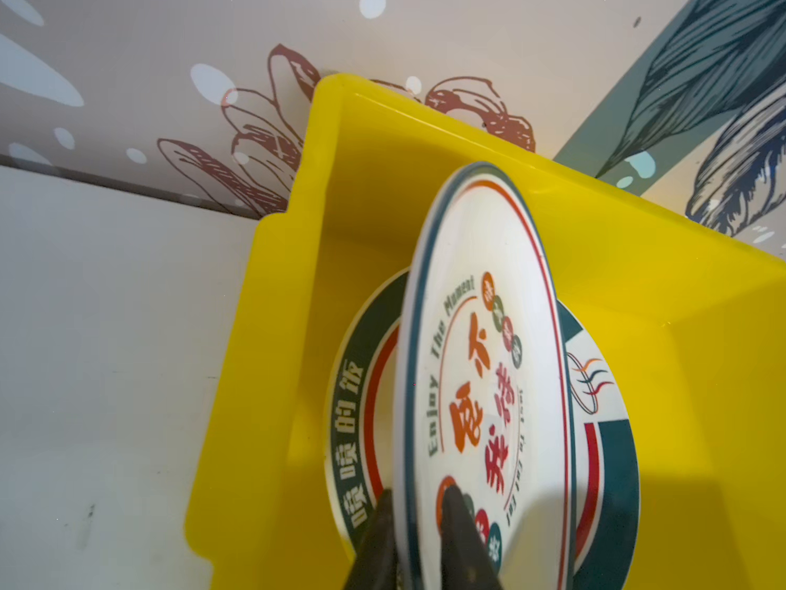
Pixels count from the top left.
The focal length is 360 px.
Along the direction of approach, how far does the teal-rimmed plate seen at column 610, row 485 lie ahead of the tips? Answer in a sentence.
Counting only the direction the gripper points, the teal-rimmed plate seen at column 610, row 485 is ahead of the jaw tips by 8.3 centimeters.
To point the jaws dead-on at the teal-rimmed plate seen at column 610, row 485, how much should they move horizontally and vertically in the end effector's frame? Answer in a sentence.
To line the gripper up with the teal-rimmed plate seen at column 610, row 485 in its own frame, it should move 11.8 centimeters right and 10.2 centimeters down.
